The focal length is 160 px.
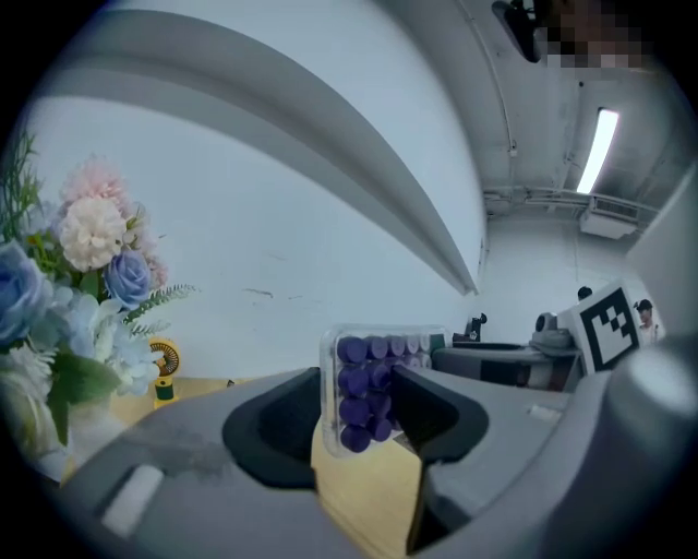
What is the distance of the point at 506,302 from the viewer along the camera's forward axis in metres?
2.12

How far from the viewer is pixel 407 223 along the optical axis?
79.1 centimetres

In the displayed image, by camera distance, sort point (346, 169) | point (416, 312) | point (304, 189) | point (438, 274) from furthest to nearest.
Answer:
point (438, 274), point (416, 312), point (346, 169), point (304, 189)

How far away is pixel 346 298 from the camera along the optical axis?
0.58 meters

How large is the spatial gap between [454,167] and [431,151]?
40.6 cm

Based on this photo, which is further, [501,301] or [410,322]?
[501,301]

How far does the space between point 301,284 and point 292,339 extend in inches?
6.55

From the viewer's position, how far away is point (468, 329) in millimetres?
2323

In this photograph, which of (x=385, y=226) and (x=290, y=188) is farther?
(x=385, y=226)

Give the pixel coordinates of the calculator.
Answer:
(366, 388)

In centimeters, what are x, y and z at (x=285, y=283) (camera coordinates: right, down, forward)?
(-18.6, 0.3, 42.7)

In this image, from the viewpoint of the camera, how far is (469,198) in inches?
45.77

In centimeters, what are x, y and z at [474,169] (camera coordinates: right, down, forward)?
(138.4, -128.5, 139.9)

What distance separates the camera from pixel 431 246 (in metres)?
1.04

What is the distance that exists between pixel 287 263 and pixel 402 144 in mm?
517

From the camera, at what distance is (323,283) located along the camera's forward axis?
51.2 centimetres

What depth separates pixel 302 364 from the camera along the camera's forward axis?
488 millimetres

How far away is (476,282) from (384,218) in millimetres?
1950
